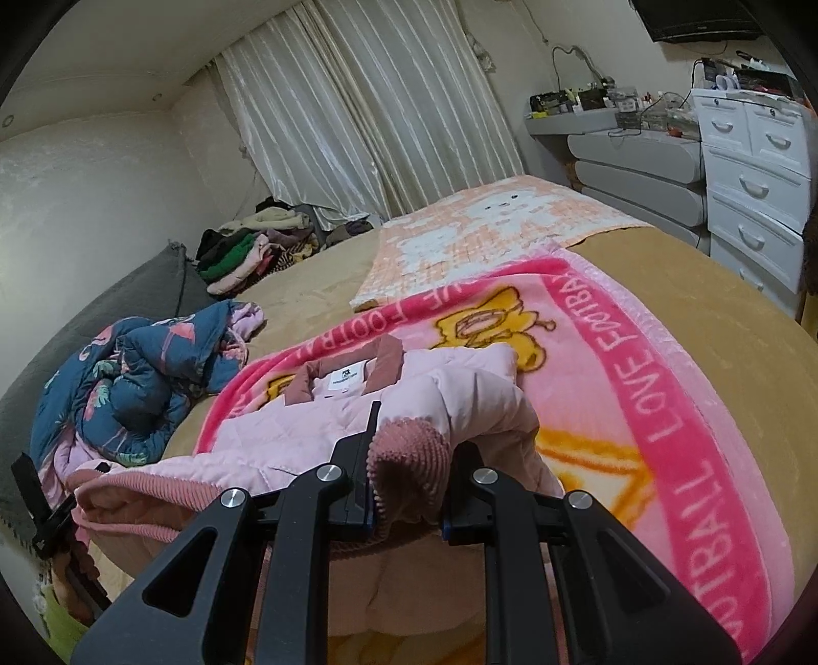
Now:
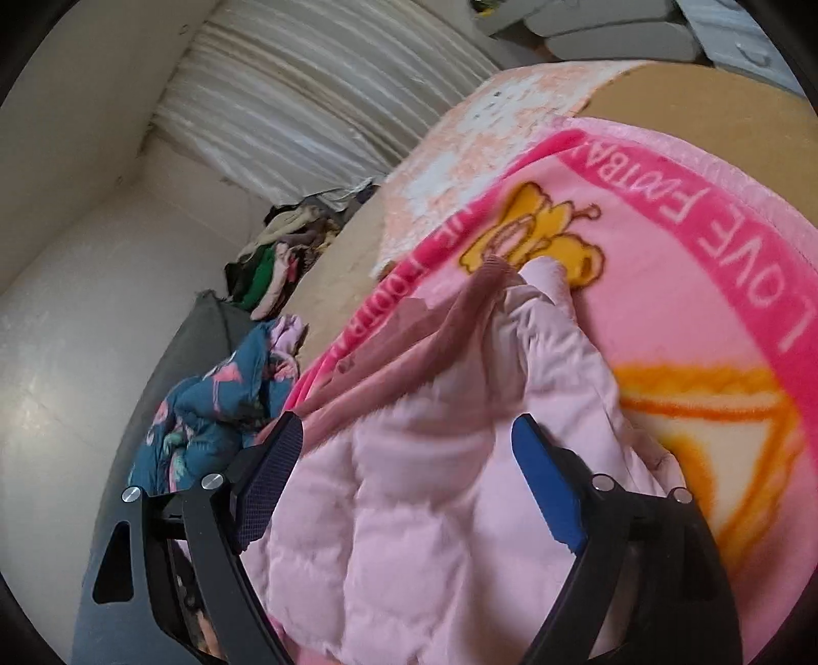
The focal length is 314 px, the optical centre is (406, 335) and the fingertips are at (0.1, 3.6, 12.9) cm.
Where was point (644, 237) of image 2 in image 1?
[579, 352]
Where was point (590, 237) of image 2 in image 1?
[542, 341]
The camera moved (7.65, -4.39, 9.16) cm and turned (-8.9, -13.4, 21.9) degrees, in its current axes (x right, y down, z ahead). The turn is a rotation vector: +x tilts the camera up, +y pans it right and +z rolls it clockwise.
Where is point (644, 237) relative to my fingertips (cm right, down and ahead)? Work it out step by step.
Same point in image 1: (579, 352)
Lens distortion: too large to triangulate
Estimated depth ≈ 20.7 cm
Right of the camera ≈ 21.1 cm
Down from the camera ≈ -8.7 cm
From the fingertips = (right, down, depth) - fingertips = (21.1, -8.7, 20.7) - (0.1, 3.6, 12.9) = (21.0, -12.3, 7.8) cm
Between the fingers? no
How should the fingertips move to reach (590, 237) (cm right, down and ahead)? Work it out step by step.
Same point in image 1: (542, 341)
Lens distortion: too large to triangulate
Estimated depth ≈ 26.3 cm
Right of the camera ≈ 18.4 cm
Down from the camera ≈ -9.9 cm
From the fingertips = (right, down, depth) - fingertips = (18.4, -9.9, 26.3) - (0.1, 3.6, 12.9) = (18.3, -13.5, 13.4) cm
Between the fingers? no
